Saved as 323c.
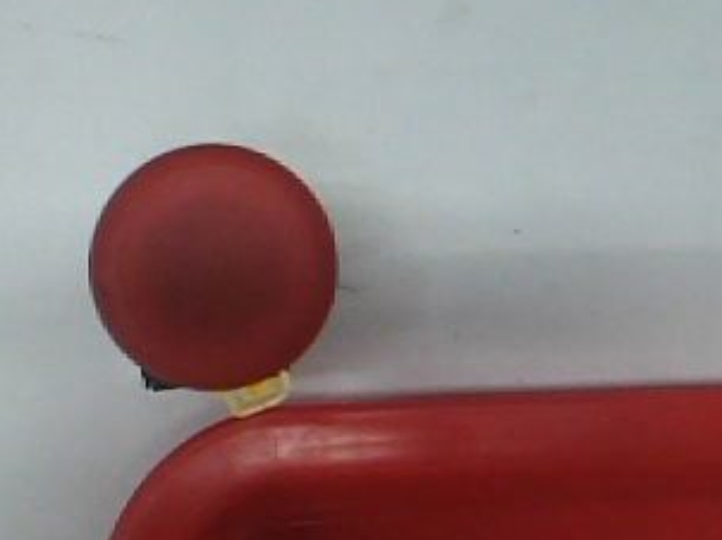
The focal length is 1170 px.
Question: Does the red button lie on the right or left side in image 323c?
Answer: left

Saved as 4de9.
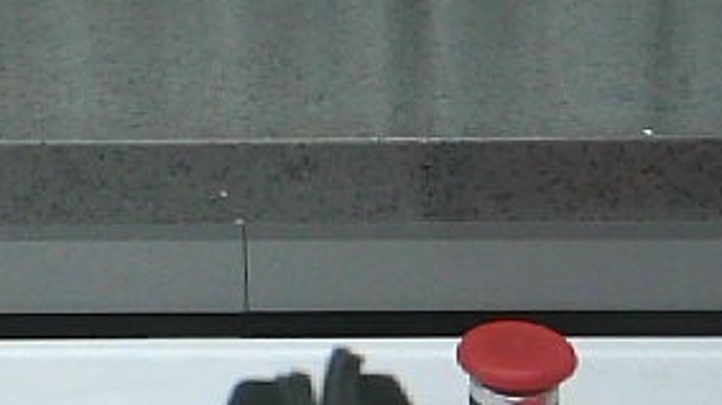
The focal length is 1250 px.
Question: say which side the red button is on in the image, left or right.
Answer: right

